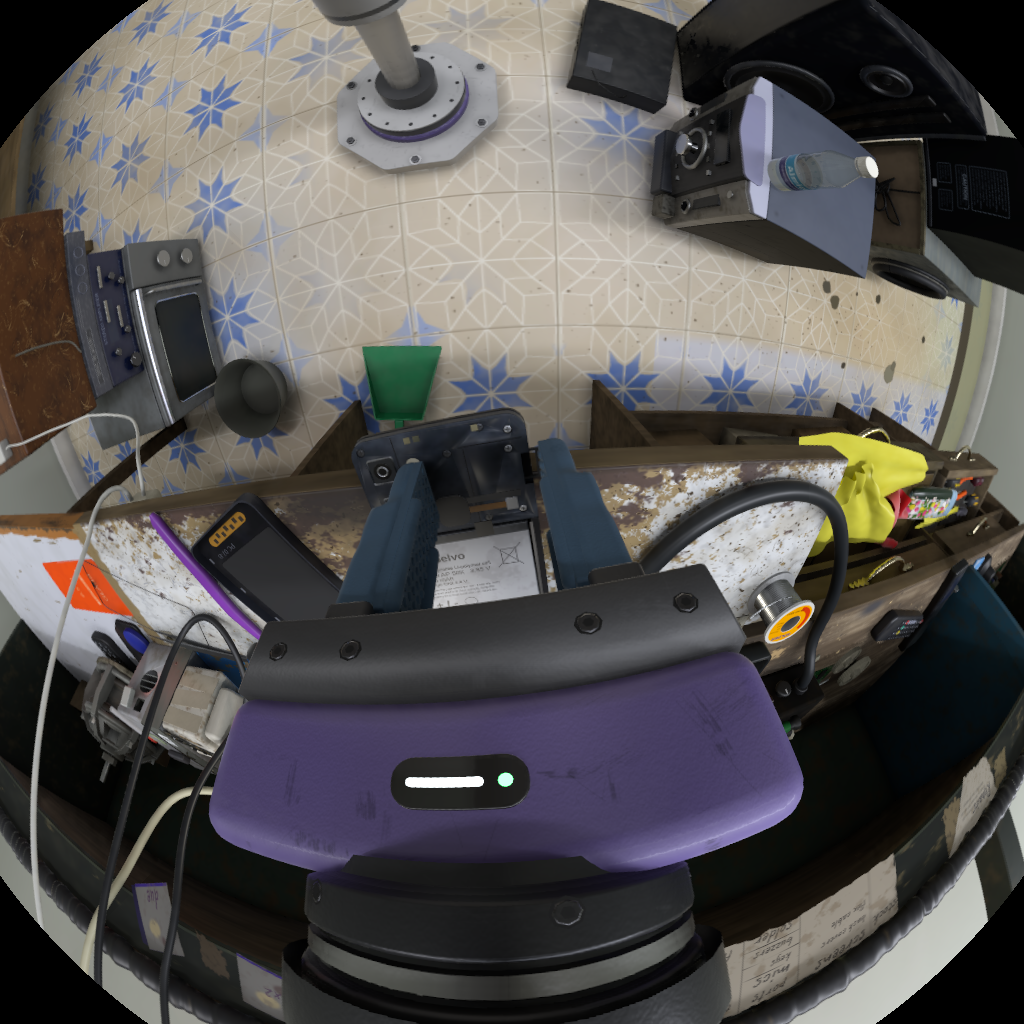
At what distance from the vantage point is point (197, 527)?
6.75 inches

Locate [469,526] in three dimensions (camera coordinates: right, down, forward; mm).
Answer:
(-20, 7, 174)

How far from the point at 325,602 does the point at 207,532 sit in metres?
0.084

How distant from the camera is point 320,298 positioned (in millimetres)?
734

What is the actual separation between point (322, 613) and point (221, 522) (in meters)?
0.085

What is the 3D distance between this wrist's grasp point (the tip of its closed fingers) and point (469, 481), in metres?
0.010

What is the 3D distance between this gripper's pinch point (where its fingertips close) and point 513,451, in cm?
1.6

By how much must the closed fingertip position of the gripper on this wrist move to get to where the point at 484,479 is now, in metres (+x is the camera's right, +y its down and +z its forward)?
(-0.001, -0.001, 0.007)

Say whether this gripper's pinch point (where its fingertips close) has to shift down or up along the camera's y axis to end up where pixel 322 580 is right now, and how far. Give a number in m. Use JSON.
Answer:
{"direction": "down", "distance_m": 0.052}

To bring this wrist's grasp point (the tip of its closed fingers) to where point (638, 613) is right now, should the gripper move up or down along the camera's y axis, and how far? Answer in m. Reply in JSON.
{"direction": "down", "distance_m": 0.030}

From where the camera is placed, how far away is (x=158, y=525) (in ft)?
0.525

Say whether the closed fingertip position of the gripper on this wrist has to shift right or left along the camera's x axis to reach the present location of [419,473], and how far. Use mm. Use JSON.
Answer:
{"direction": "left", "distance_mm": 24}

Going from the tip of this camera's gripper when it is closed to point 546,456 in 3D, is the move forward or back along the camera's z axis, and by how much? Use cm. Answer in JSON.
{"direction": "back", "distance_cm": 2.1}

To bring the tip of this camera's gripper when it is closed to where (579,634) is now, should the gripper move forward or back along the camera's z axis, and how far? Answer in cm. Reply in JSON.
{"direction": "back", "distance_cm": 9.3}

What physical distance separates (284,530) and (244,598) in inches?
3.13

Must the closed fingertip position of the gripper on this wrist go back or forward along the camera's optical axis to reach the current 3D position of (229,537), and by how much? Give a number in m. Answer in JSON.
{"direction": "forward", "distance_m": 0.023}

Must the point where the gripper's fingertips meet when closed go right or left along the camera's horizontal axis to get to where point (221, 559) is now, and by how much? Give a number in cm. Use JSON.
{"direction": "left", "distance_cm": 16.9}

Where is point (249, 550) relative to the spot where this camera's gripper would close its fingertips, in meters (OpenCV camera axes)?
(-0.141, 0.035, 0.029)

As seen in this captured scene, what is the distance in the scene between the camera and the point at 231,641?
215 mm

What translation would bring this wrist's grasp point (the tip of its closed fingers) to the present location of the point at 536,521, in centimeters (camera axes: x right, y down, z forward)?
(2.2, 1.7, 2.2)
